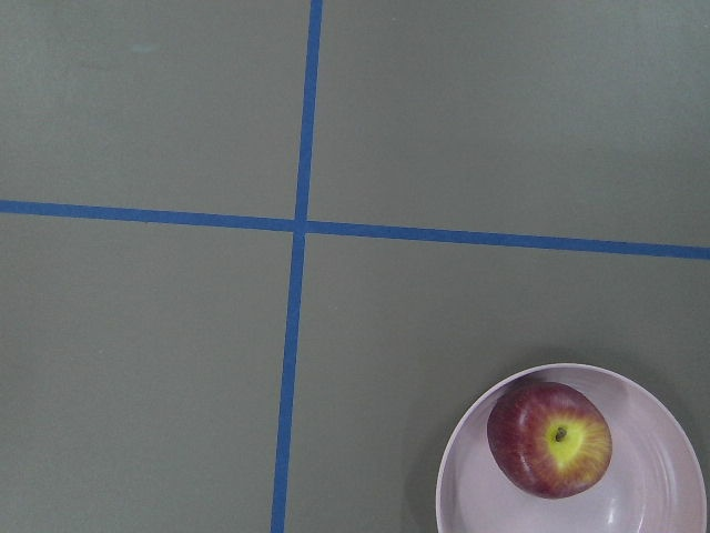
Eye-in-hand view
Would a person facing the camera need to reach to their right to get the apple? no
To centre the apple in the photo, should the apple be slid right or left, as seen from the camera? left
